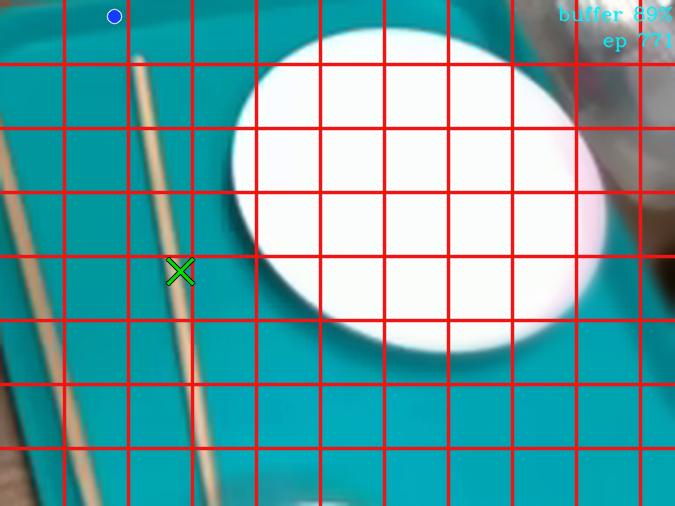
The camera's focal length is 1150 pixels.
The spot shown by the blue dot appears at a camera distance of 23.1 inches.
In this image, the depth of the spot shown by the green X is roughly 20.7 inches.
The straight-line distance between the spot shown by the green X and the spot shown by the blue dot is 5.9 inches.
